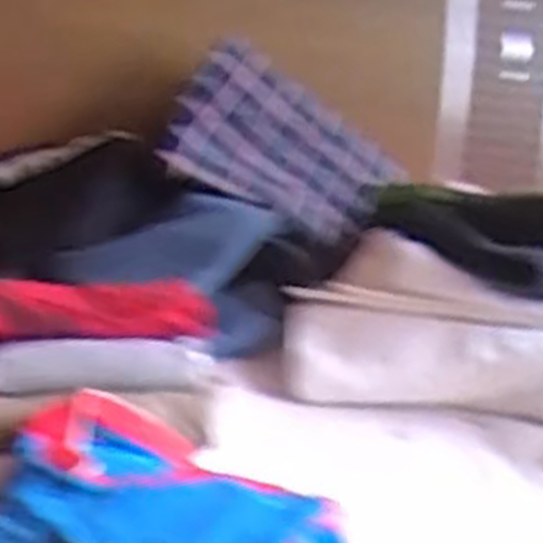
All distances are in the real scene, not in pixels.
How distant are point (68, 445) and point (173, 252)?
0.43 metres

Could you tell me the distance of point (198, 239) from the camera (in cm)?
123.3

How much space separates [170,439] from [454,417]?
363mm

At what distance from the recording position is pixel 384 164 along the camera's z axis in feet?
4.50

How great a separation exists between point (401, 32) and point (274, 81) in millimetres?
309

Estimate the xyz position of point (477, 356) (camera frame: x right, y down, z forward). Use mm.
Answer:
(216, 89, 1122)

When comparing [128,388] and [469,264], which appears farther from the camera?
[469,264]

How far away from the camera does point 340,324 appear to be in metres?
1.15

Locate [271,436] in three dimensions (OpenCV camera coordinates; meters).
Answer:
(0.000, 0.161, 1.041)

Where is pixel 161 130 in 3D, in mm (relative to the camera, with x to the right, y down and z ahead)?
(-126, -161, 1233)

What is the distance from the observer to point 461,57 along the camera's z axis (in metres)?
1.50

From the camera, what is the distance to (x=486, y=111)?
1.50 metres

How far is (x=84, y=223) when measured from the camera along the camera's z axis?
128.6 cm

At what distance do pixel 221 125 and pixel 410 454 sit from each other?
462mm

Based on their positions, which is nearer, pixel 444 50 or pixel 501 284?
pixel 501 284

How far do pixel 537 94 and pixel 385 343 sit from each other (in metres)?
0.56

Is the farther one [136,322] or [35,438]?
[136,322]

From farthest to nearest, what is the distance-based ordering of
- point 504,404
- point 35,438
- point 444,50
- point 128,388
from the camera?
point 444,50
point 504,404
point 128,388
point 35,438

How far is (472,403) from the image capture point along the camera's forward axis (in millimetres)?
1117

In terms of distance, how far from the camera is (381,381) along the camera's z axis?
112.7 centimetres

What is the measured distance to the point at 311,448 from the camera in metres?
1.03

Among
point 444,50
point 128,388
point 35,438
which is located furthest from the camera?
point 444,50

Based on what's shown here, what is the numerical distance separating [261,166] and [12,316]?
466mm
